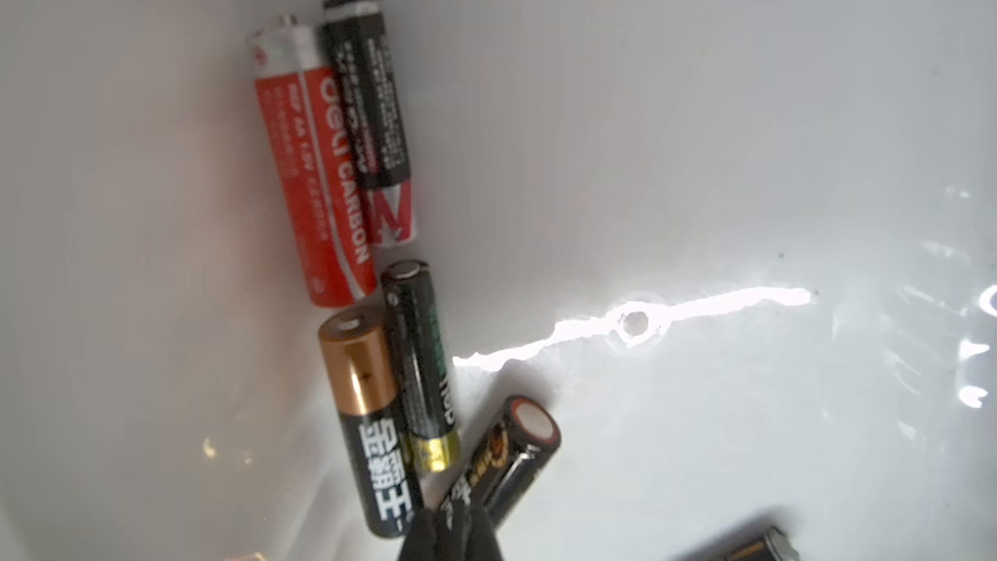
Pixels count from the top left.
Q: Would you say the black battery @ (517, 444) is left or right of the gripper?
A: right
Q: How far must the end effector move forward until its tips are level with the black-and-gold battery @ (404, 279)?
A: 0.028 meters
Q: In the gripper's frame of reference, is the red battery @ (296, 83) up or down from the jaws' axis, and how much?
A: up: 0.066 meters
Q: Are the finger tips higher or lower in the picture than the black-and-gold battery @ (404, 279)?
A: lower
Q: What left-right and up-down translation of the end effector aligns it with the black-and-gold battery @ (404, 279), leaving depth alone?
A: left: 0.009 meters, up: 0.031 meters
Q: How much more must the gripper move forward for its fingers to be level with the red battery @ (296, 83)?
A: 0.032 meters
